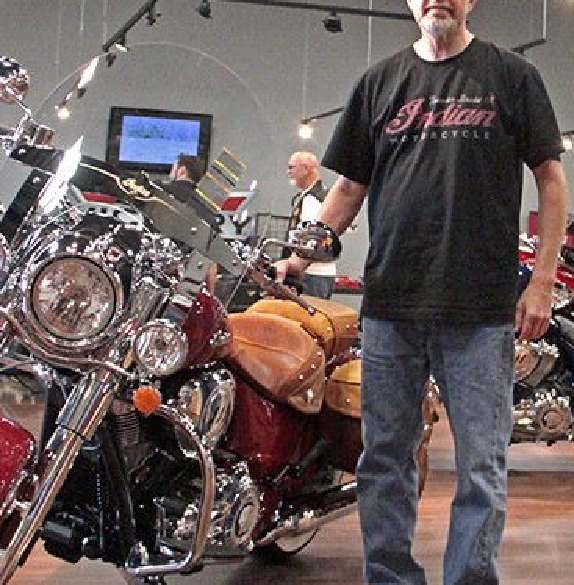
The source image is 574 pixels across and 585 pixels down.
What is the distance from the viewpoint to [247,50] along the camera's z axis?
13.4 metres

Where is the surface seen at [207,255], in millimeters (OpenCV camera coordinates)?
(-150, -69, 2197)

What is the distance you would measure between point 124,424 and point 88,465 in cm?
11

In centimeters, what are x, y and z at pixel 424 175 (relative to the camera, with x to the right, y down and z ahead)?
(28, -24, 244)

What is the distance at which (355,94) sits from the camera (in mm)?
2593

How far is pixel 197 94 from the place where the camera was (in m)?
2.45

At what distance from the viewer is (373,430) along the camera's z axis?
8.21 ft

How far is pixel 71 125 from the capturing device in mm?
2302

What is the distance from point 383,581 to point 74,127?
1.16m

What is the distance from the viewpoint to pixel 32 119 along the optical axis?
6.98 ft

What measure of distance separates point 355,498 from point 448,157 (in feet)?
2.78

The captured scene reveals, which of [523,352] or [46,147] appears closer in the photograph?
[46,147]

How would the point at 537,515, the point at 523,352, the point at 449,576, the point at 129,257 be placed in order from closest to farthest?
the point at 129,257 → the point at 449,576 → the point at 537,515 → the point at 523,352

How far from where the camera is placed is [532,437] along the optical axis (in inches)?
188

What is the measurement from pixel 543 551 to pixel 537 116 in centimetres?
150

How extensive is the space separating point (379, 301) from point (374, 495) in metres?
0.41

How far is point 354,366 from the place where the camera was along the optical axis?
2803mm

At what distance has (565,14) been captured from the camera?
574 inches

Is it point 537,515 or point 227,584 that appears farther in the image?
point 537,515

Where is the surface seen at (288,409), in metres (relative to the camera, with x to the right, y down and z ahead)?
(0.00, 0.26, 2.58)

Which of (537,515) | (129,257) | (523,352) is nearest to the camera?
(129,257)

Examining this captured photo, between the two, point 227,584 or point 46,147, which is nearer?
point 46,147

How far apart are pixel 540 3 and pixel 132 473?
43.5 ft
